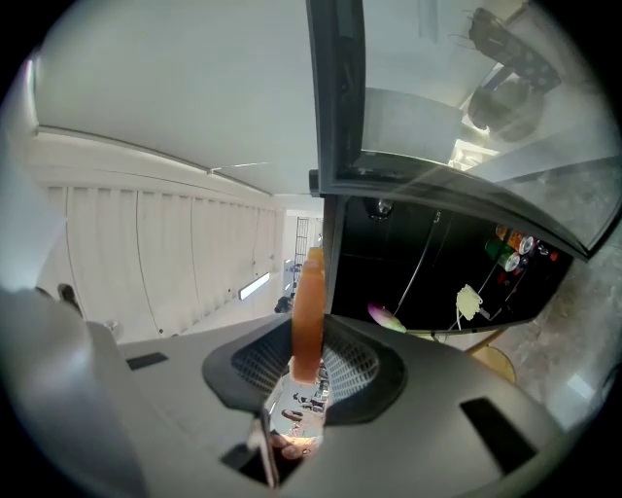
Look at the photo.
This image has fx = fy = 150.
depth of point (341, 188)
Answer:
about 0.15 m
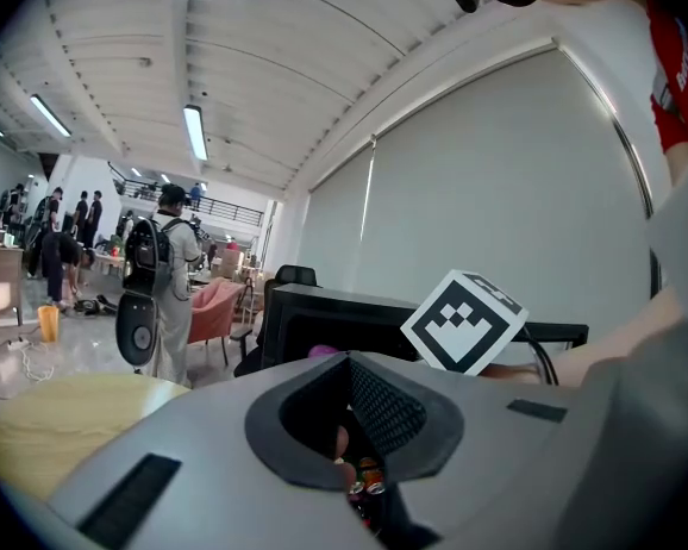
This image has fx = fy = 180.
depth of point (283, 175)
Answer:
about 3.19 m
